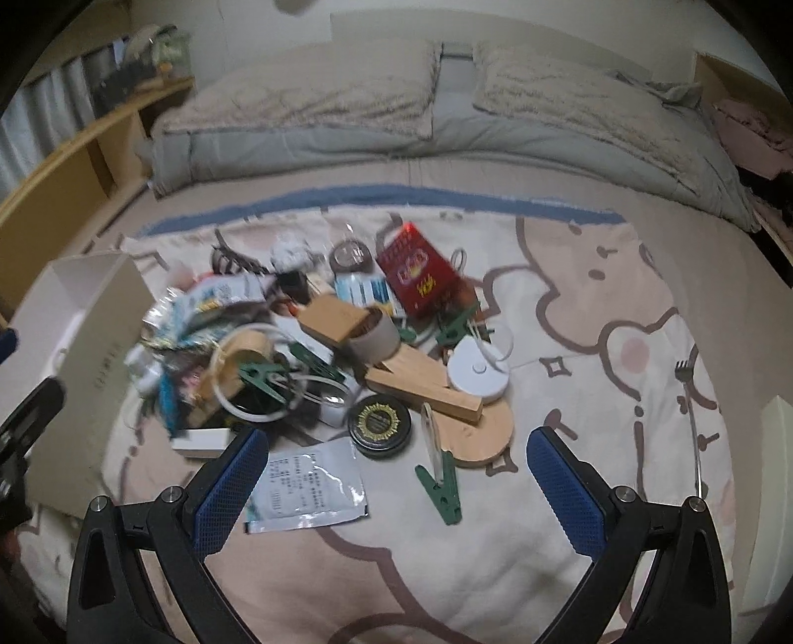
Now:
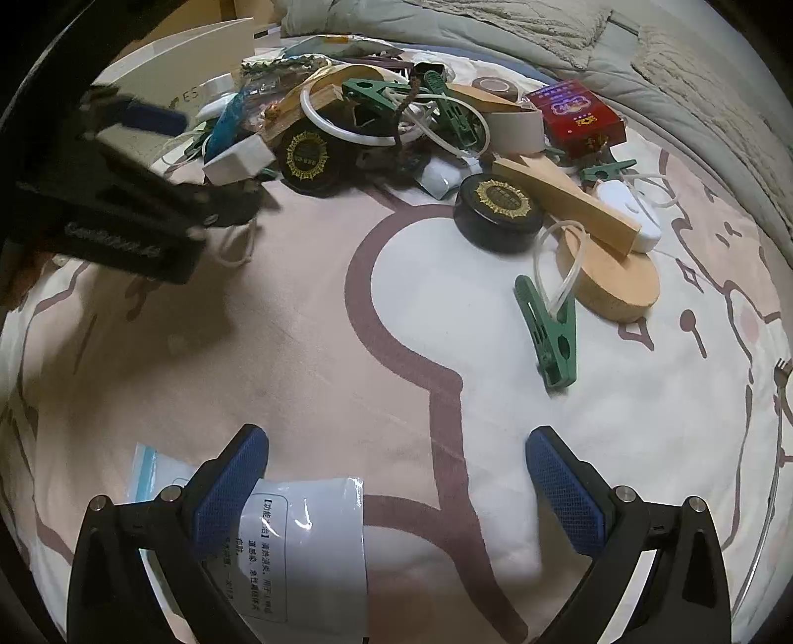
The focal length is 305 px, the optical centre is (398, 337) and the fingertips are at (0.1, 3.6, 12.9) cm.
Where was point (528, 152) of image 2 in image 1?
[388, 354]
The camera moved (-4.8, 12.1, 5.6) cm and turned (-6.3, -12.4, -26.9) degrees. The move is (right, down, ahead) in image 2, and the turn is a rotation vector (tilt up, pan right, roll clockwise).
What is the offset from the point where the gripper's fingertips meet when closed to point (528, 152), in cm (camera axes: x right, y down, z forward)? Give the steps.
Match in image 1: (388, 354)
Lens distortion: too large to triangulate
Depth ≈ 16.3 cm
Right of the camera ≈ 8.7 cm
Down from the camera ≈ -12.4 cm
From the fingertips = (right, down, depth) − fingertips = (8.7, -12.4, 16.3) − (0.1, 3.6, 12.9) = (8.6, -16.0, 3.4) cm
Would the fingertips close on that exact spot? no
